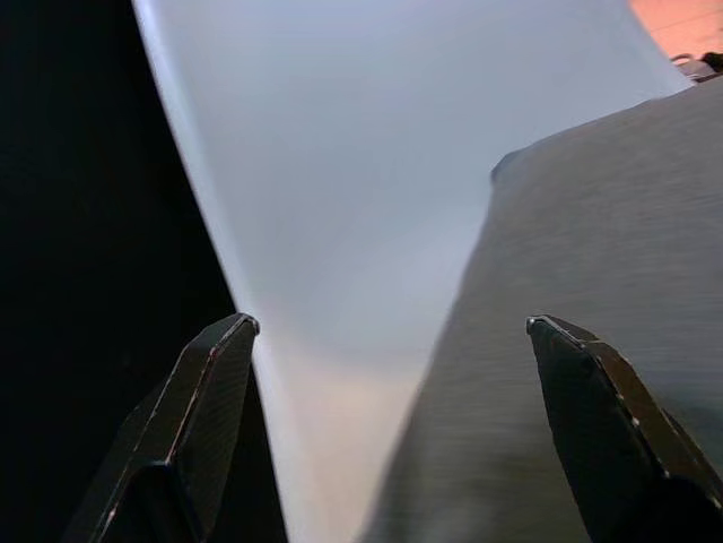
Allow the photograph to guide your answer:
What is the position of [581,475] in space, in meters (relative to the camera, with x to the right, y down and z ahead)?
(0.041, 0.039, 0.087)

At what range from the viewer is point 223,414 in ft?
0.28

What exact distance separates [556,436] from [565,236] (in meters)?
0.12

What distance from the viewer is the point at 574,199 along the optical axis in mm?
210

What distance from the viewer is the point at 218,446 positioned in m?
0.08

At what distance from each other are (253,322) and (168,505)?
0.05 meters

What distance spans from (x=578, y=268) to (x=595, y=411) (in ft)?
0.36

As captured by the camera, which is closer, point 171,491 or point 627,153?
point 171,491

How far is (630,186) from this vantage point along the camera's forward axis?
18.7 cm

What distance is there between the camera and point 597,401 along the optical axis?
79 millimetres

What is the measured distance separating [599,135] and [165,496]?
0.758 ft

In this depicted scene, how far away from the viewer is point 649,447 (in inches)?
2.73

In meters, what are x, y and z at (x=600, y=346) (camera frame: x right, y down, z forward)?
(0.045, 0.014, 0.087)

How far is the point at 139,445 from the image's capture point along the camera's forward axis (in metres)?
0.07

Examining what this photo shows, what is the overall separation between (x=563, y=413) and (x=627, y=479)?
1.9 centimetres

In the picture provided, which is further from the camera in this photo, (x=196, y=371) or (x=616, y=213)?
(x=616, y=213)

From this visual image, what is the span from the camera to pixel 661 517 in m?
0.07

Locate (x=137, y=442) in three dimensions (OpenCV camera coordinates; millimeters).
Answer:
(-33, 25, 66)

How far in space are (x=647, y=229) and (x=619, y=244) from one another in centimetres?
1.1

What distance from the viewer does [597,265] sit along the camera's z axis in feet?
0.57
